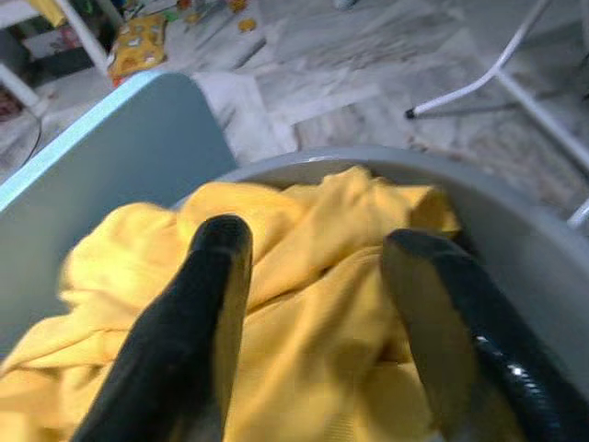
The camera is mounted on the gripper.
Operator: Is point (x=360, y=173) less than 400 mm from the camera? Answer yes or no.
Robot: yes
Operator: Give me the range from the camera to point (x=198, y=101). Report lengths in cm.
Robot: 32.5 cm
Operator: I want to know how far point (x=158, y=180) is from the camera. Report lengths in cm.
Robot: 30.9 cm
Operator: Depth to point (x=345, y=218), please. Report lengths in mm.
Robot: 184 mm
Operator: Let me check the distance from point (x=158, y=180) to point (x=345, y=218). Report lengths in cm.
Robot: 18.9 cm
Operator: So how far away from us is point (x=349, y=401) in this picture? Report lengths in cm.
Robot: 12.4 cm
